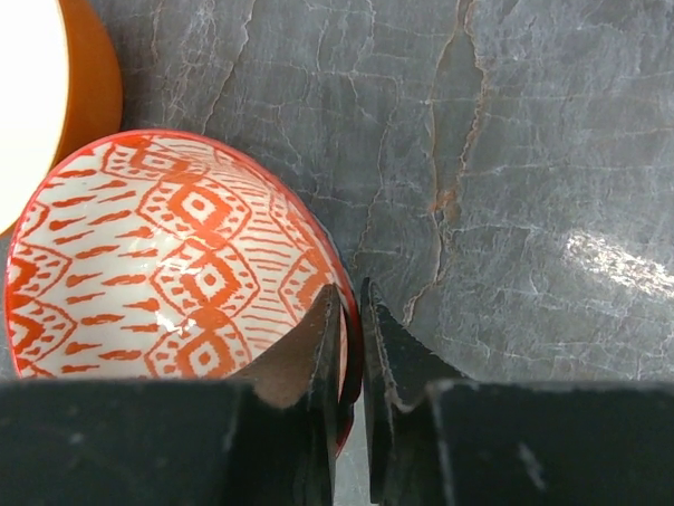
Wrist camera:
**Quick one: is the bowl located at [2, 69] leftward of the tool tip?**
yes

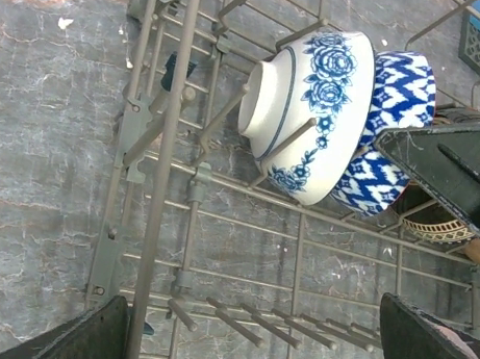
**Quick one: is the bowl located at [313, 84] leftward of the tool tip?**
no

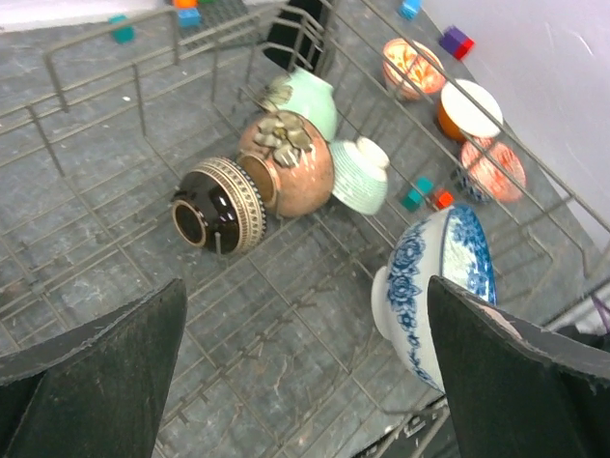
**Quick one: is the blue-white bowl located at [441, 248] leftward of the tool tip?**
no

